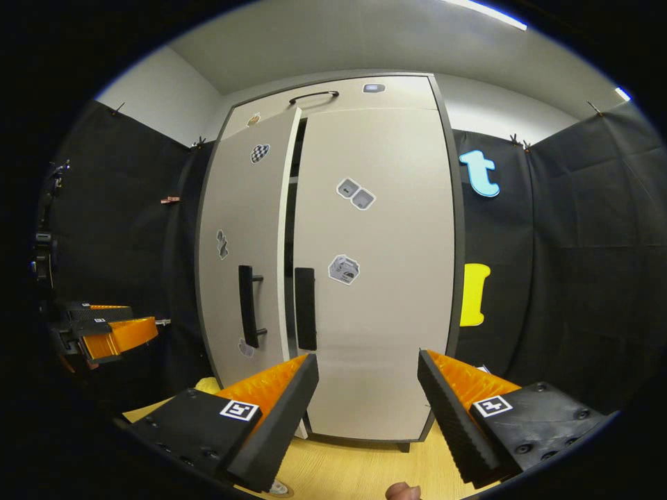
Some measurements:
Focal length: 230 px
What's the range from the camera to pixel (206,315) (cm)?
The camera is 38.4 cm from pixel (206,315).
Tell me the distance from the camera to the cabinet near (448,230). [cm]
Close to 29.1 cm.
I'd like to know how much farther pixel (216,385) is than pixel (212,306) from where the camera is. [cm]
Close to 20.2 cm.
